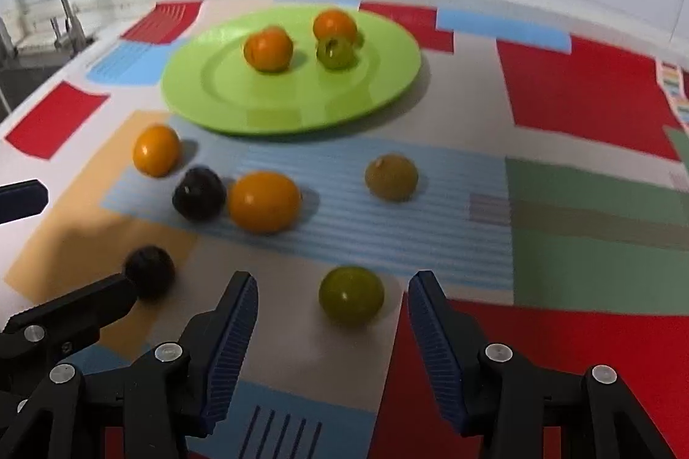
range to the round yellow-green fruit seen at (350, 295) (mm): 147
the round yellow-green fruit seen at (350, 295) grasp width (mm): 28
